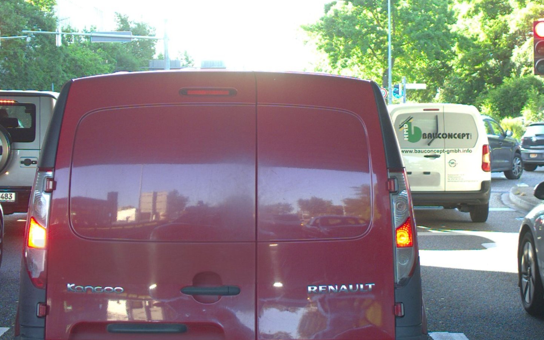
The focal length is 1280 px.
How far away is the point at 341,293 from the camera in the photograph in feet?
16.7

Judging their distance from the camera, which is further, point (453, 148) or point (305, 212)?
point (453, 148)

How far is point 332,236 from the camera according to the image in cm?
511

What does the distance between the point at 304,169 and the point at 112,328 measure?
0.99 m

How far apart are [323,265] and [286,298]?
0.20 m

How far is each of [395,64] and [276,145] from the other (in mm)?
70372

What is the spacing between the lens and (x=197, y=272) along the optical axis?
508 centimetres

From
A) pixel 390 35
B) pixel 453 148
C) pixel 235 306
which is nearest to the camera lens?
pixel 235 306

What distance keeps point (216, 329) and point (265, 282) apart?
270 mm

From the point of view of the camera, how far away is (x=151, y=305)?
5.08m

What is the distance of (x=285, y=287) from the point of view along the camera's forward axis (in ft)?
16.6

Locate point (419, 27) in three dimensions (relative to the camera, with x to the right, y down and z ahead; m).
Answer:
(8.11, -7.77, 70.11)

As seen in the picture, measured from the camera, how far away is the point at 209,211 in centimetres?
506

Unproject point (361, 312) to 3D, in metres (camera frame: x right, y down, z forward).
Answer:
(0.36, 0.57, 5.11)

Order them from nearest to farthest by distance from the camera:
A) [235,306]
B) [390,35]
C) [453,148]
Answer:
[235,306] < [453,148] < [390,35]

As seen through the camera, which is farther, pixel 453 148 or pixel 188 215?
pixel 453 148

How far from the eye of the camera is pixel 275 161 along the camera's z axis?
16.7 ft

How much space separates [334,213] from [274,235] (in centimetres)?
26

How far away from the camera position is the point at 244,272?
200 inches

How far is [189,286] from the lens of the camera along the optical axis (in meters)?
5.07

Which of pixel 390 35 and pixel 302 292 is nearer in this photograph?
pixel 302 292

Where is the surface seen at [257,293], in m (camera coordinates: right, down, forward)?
(-0.06, 0.49, 5.08)

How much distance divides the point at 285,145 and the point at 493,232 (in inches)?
531
